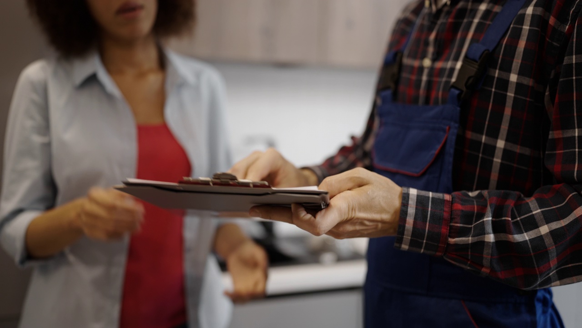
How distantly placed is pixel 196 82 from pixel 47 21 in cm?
42

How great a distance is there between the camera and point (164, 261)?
120 centimetres

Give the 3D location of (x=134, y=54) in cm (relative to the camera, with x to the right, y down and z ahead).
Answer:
(-45, -31, 126)

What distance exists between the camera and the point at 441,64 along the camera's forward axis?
830mm

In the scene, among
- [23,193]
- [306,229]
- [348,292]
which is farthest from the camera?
[348,292]

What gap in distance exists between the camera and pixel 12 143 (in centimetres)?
111

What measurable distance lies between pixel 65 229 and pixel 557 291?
108cm

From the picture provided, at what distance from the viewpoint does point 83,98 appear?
3.85 feet

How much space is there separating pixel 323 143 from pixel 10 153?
1.71 metres

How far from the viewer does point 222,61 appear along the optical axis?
2.15 m

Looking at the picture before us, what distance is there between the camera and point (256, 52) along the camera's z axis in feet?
6.53

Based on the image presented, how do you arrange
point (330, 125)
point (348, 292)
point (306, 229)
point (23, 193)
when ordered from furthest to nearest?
1. point (330, 125)
2. point (348, 292)
3. point (23, 193)
4. point (306, 229)

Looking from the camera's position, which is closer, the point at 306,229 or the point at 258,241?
the point at 306,229

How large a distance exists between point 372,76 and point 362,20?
21.3 inches

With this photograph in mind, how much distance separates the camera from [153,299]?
3.84 ft

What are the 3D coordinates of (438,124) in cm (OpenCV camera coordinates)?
(27, -7, 79)

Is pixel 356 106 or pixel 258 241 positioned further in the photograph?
pixel 356 106

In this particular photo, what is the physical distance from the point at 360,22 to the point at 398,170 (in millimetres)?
1485

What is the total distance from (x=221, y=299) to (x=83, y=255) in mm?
436

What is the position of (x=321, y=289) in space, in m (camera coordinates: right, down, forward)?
(0.13, 0.53, 1.86)

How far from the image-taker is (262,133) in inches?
96.4

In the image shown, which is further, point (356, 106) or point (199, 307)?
point (356, 106)

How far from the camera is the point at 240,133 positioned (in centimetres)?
241
